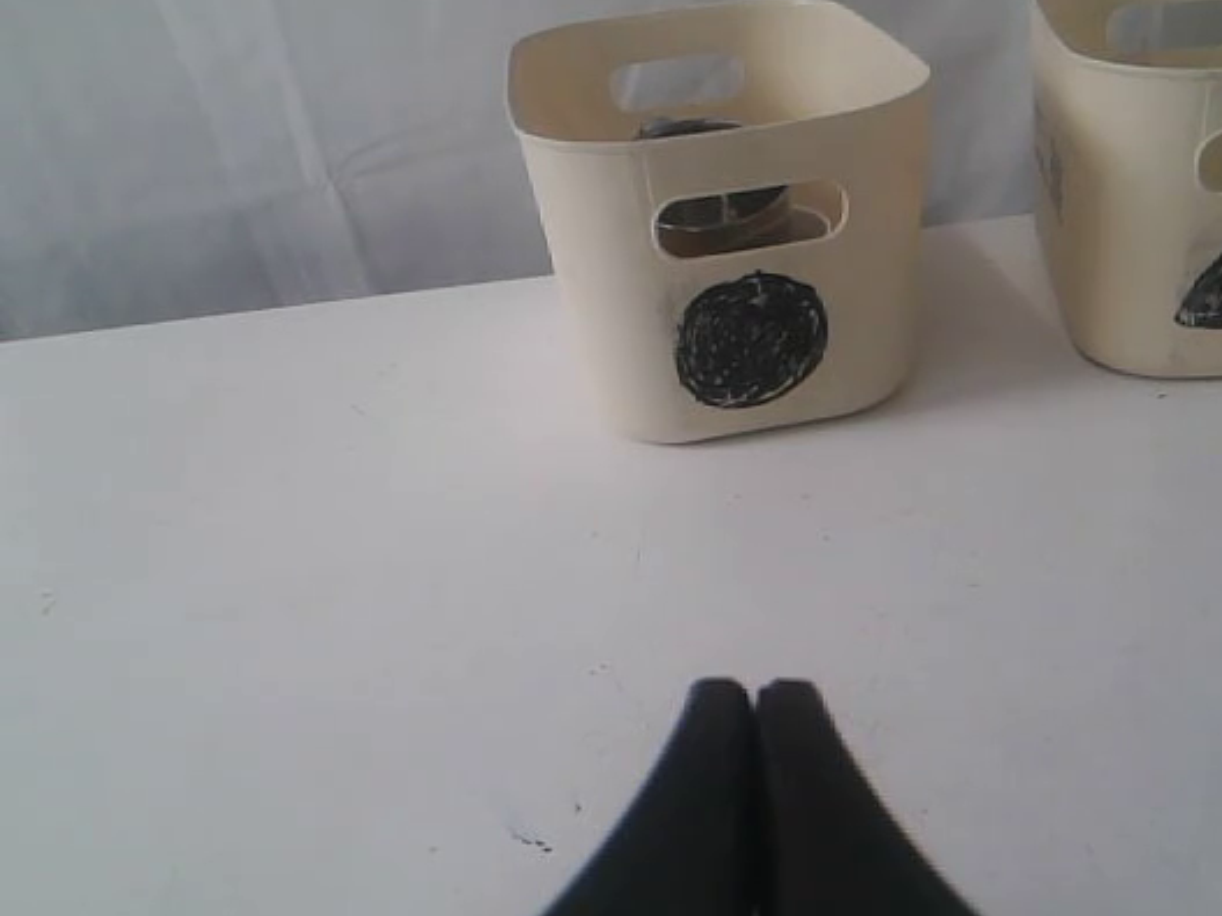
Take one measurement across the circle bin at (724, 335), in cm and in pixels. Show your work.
True span ≈ 15.6 cm
Opposite edges: (551, 243), (921, 193)
Span in the image = sqrt((921 - 551)^2 + (243 - 193)^2) = 373 px
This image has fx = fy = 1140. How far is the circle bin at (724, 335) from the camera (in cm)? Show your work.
Distance = focal length * true span / span in the image = 1140 * 15.6 / 373 = 47.7 cm
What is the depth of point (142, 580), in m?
0.476
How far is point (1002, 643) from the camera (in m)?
0.392
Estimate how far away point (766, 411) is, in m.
0.516
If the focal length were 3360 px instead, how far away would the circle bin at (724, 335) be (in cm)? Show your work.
Distance = focal length * true span / span in the image = 3360 * 15.6 / 373 = 140.5 cm
